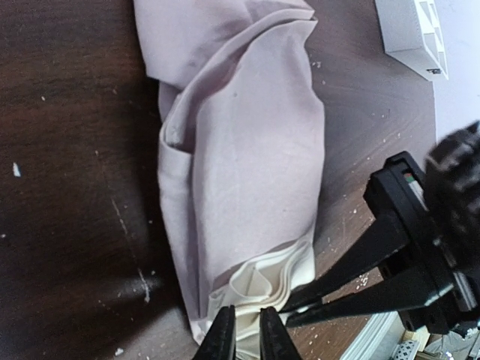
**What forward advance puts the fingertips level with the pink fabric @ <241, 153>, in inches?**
around 1.1 in

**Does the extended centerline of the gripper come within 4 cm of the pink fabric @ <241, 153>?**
no

